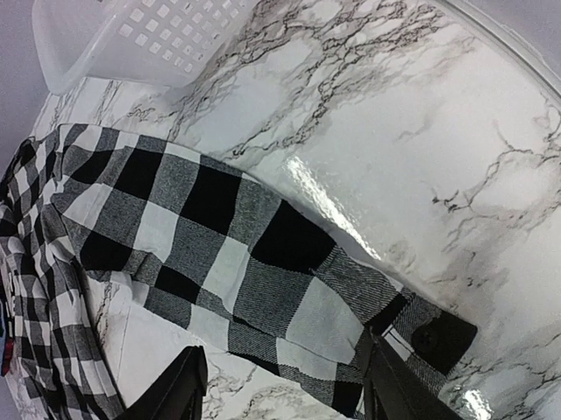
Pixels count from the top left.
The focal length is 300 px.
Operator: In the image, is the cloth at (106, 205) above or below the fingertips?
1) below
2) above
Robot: 2
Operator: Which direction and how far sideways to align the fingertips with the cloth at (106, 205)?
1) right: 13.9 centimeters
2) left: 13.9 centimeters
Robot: 2
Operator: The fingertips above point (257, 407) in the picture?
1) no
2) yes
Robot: 2
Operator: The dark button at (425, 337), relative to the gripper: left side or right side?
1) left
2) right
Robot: 2
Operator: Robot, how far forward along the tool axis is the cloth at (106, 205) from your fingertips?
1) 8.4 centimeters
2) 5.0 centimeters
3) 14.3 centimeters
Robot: 3
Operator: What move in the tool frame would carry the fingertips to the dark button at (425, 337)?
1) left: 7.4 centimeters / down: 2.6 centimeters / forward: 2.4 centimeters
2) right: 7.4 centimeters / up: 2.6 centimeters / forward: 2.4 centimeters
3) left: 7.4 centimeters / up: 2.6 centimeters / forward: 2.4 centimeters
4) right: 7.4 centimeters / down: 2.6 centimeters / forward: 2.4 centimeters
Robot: 4
